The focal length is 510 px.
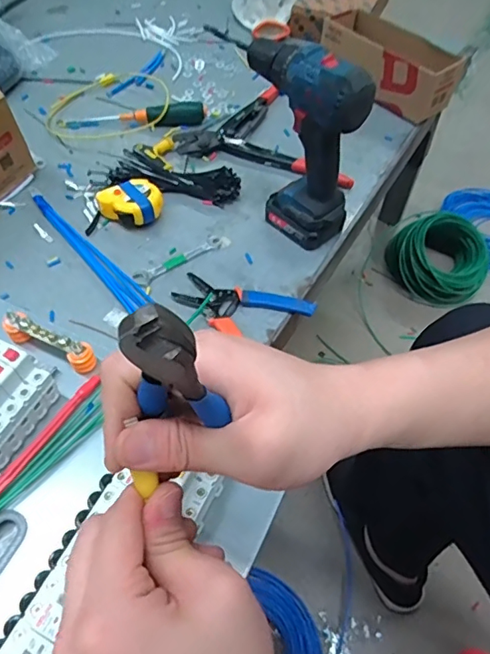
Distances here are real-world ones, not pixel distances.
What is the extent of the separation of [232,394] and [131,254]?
18.26 inches

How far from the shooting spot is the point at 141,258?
0.653 metres

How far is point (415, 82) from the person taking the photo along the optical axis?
82.3 cm

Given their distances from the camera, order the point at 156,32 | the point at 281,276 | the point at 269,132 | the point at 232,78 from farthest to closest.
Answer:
the point at 156,32 → the point at 232,78 → the point at 269,132 → the point at 281,276

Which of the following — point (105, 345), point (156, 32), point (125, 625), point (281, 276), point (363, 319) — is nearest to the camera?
point (125, 625)

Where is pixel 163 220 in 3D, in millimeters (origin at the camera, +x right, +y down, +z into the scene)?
(-110, -143, 687)

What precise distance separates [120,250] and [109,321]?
0.113m

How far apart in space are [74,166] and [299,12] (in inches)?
22.74

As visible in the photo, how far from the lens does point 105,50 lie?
38.30 inches

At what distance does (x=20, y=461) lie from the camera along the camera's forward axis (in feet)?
1.562

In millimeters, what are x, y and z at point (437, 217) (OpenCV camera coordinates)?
(458, -260, 1222)

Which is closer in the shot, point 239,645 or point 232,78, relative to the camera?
point 239,645

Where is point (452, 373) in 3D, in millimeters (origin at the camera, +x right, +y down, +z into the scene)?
(115, 26, 284)

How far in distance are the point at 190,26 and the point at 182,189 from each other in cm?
52.4

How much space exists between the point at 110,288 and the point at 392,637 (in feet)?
2.254

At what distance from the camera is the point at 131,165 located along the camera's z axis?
0.711 m

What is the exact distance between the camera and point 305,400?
0.237 meters

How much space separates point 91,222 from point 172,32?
55.8 centimetres

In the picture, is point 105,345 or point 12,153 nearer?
point 105,345

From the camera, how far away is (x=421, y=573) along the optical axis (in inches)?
30.51

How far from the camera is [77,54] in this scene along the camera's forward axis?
0.961 metres

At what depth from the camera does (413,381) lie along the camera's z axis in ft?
0.907
